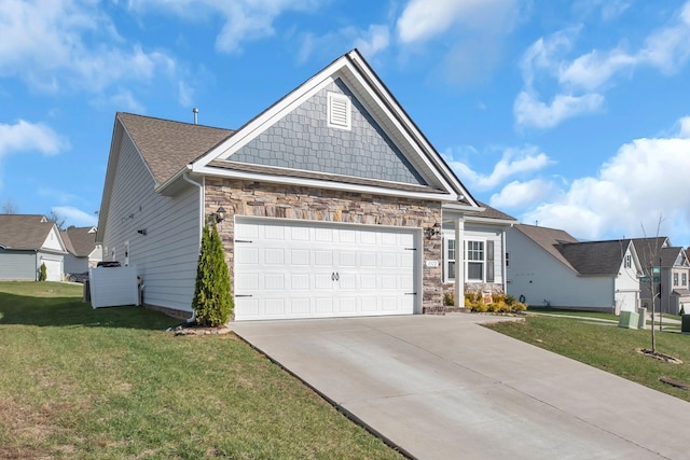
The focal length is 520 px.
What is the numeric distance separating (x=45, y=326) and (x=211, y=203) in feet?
14.9

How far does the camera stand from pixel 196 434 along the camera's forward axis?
500 centimetres

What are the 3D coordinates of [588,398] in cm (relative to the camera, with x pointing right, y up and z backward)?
(346, -239, -736)

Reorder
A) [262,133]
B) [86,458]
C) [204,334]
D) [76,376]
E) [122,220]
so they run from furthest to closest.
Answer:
[122,220]
[262,133]
[204,334]
[76,376]
[86,458]

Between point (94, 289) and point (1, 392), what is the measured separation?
9.60m

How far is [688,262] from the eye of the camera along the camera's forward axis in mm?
46250

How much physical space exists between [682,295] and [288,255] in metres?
43.4

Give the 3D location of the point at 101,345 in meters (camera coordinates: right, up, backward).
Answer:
(-4.06, -1.93, -8.64)

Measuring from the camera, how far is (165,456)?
452cm

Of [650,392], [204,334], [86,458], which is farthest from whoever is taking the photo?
[204,334]

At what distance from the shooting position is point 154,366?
7.26 m

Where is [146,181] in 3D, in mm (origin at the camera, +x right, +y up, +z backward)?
(-5950, 1451, -15469)

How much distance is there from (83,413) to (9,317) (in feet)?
35.2

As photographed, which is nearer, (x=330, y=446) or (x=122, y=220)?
(x=330, y=446)

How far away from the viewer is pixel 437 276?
44.6ft

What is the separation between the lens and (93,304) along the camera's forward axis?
49.8 ft

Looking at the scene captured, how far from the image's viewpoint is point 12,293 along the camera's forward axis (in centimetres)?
2344

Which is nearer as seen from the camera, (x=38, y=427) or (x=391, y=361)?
(x=38, y=427)

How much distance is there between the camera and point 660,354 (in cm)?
1166

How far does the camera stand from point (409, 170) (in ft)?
45.2

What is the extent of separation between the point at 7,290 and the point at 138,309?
15.6 metres

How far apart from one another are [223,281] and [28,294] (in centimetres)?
1782

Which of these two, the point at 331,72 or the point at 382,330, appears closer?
the point at 382,330
